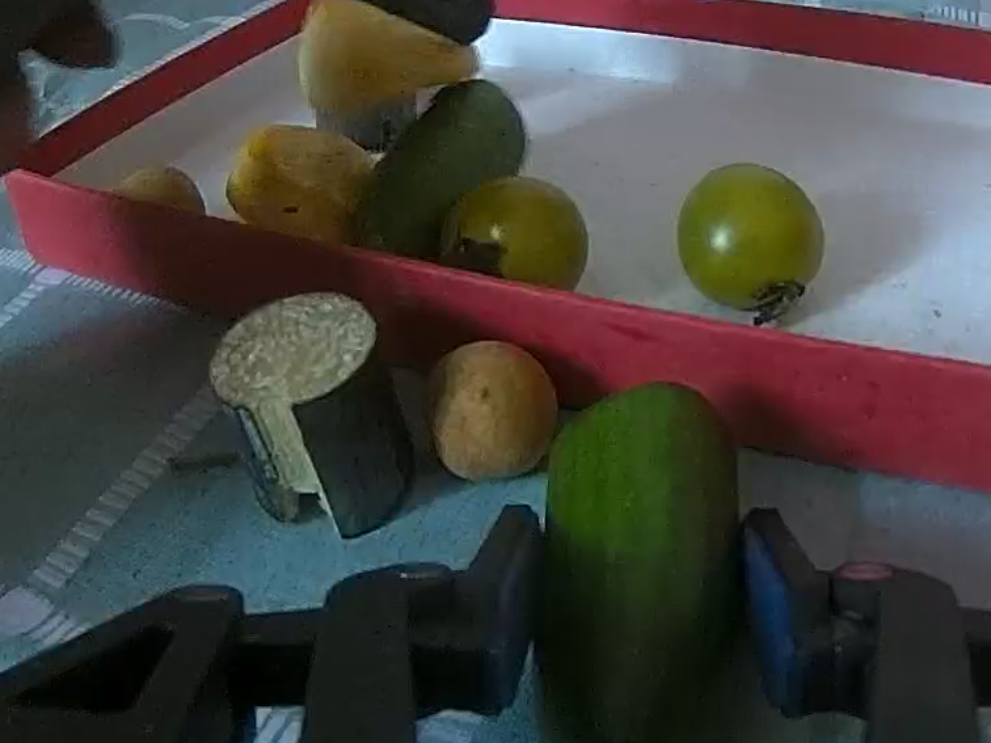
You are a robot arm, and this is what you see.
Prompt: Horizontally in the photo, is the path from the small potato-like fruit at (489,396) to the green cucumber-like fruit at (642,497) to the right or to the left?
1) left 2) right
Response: 2

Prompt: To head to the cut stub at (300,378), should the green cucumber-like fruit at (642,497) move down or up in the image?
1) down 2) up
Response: 2

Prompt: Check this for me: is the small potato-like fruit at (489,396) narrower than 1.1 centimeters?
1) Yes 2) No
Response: 2

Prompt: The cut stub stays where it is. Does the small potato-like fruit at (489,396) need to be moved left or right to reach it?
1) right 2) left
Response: 2

